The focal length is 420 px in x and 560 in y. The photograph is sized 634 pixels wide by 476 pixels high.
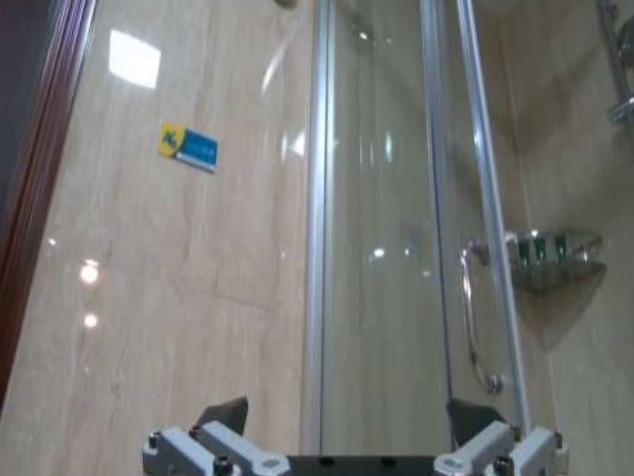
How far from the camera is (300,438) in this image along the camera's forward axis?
818mm

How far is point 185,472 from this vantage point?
0.449ft

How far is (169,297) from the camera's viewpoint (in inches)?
31.01

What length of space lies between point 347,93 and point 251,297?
1.530 feet

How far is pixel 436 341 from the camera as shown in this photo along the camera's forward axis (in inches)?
22.71

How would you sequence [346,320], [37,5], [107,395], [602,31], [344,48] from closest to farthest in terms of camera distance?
[107,395], [346,320], [37,5], [344,48], [602,31]

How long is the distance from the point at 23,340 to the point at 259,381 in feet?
1.293

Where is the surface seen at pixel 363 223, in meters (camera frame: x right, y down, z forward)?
(0.093, -0.022, 0.835)

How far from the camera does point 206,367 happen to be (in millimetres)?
781

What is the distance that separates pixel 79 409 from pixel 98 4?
0.630m

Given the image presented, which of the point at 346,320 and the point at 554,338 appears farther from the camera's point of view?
the point at 554,338

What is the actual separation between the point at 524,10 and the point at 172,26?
1356mm

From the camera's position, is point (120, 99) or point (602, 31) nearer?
point (120, 99)

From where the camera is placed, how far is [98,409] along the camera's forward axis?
0.681 meters

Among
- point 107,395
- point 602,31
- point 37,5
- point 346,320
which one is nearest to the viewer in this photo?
point 107,395

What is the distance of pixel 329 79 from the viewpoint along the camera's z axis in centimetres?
111.0

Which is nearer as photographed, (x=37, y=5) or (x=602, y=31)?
(x=37, y=5)

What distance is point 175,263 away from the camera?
0.814 meters

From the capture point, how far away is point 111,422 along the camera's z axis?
0.684m

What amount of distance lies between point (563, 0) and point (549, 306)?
823 mm

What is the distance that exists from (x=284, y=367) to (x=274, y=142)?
1.321 feet

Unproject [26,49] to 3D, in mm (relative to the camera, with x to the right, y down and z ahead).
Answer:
(-612, -296, 910)

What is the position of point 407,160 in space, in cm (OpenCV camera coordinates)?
(15.9, -10.2, 73.9)
